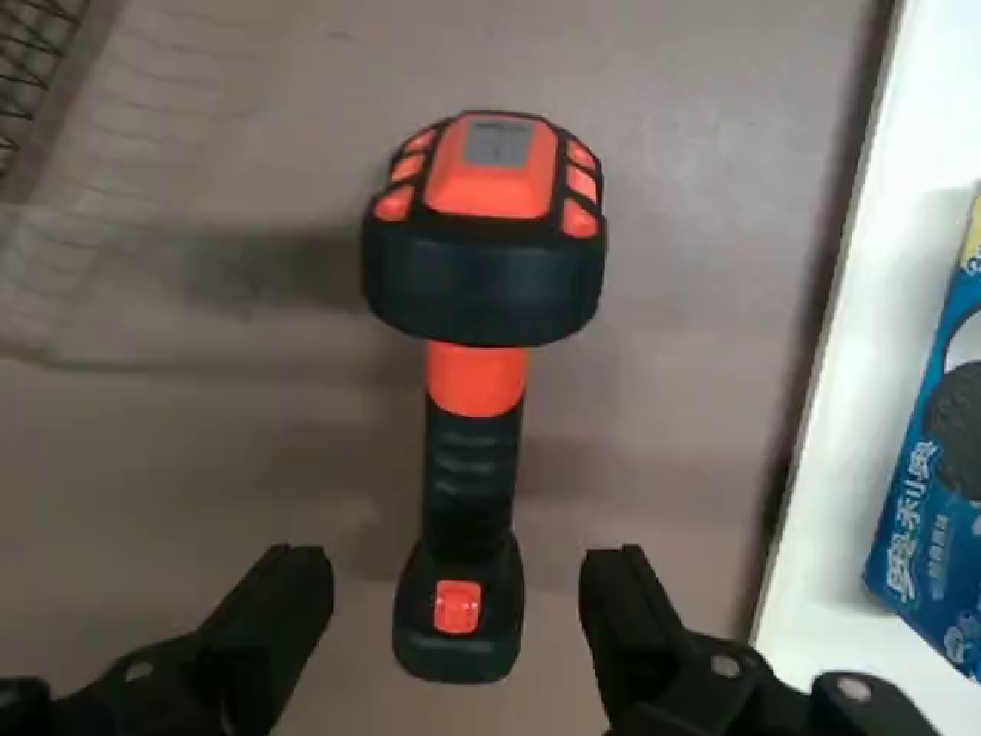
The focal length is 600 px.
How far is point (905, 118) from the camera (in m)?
0.216
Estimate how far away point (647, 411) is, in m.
0.249
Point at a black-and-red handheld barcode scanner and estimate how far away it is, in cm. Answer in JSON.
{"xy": [485, 233], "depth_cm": 14.8}
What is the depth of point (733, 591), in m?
0.270
